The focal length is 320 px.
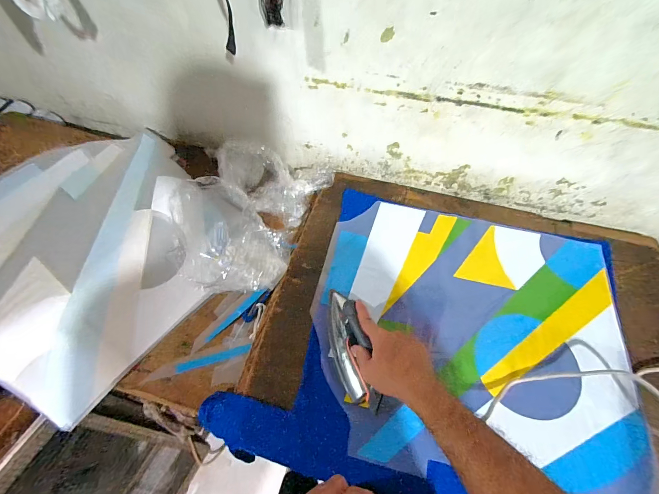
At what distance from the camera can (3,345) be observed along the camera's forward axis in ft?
1.797

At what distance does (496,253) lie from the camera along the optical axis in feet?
2.284

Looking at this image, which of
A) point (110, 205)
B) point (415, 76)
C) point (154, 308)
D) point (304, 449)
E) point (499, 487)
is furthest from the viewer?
point (110, 205)

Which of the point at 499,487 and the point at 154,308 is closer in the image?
the point at 499,487

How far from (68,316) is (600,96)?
1003 millimetres

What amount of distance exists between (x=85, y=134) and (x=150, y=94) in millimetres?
264

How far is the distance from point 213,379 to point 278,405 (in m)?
0.135

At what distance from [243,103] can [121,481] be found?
4.199 feet

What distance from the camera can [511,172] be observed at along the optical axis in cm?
70.0

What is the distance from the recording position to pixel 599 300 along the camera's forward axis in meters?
0.640

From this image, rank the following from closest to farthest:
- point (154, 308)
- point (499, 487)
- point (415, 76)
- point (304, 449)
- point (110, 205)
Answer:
point (499, 487)
point (304, 449)
point (415, 76)
point (154, 308)
point (110, 205)

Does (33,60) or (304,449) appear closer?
(304,449)

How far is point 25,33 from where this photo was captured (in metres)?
0.735

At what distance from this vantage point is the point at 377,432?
20.61 inches

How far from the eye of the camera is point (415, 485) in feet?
1.604

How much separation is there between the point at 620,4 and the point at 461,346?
551mm

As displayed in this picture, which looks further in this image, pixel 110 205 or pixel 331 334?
pixel 110 205

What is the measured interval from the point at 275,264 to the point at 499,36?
1.843 ft

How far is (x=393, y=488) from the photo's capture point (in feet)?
1.615

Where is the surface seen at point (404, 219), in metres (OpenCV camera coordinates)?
(0.176, -0.064, 0.745)

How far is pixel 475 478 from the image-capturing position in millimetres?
316

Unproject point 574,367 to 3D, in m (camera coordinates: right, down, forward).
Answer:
(0.444, 0.218, 0.578)

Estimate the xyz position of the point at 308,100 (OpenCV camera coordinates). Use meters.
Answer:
(-0.045, -0.312, 0.680)
